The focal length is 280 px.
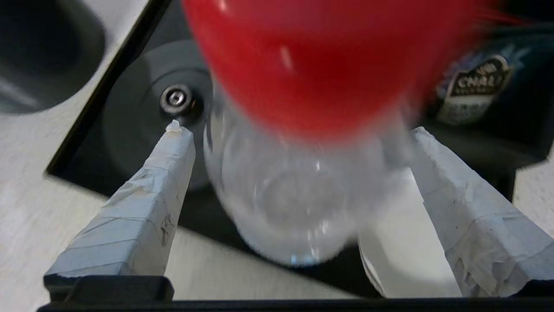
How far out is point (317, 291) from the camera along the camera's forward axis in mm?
181

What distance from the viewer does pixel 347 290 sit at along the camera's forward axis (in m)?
0.18

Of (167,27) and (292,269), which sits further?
(167,27)

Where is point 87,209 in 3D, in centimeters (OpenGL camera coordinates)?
(-13.8, -3.7, -19.8)

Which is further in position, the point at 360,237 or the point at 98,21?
the point at 98,21

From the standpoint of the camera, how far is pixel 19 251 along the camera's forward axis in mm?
190

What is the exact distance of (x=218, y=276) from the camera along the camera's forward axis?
0.18m

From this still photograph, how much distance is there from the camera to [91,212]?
0.20m

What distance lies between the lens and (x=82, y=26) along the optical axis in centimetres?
24.1

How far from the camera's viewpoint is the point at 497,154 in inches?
6.70

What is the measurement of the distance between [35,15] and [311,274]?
28.1 cm

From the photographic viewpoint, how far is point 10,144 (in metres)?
0.21

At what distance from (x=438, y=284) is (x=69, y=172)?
0.865 feet

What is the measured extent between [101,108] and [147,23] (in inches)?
3.65

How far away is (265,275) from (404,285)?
3.38 inches

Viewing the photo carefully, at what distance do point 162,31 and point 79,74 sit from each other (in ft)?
0.26

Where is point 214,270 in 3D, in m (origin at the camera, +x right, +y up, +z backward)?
(-0.043, -0.075, -0.184)

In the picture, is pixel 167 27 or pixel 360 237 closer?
pixel 360 237

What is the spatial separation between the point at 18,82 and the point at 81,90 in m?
0.05

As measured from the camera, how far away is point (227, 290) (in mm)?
182

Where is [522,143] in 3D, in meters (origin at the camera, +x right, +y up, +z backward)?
(0.143, 0.008, -0.162)
